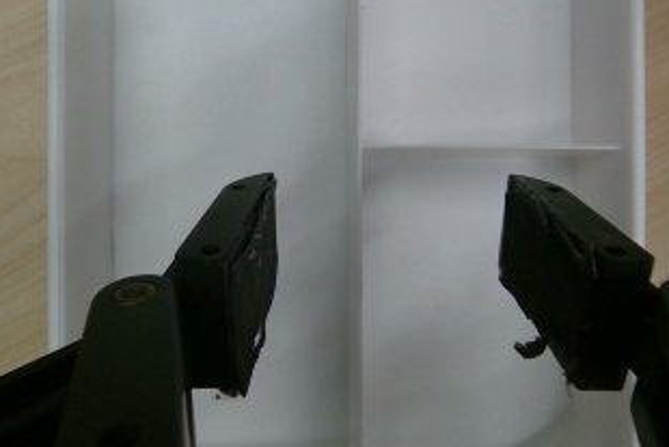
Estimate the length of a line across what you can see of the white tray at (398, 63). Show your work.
Actual span: about 18.1 cm
Edges: (50, 187), (642, 187)
Span in pixels = 642 - 50 = 592 px
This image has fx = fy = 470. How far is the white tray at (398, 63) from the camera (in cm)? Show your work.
Depth = focal length * actual span / span in pixels = 470 * 18.1 / 592 = 14.4 cm
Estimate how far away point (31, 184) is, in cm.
14.2
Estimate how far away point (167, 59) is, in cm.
14.7
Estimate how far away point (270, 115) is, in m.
0.149
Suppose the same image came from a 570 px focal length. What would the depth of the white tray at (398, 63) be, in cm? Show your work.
Depth = focal length * actual span / span in pixels = 570 * 18.1 / 592 = 17.4 cm
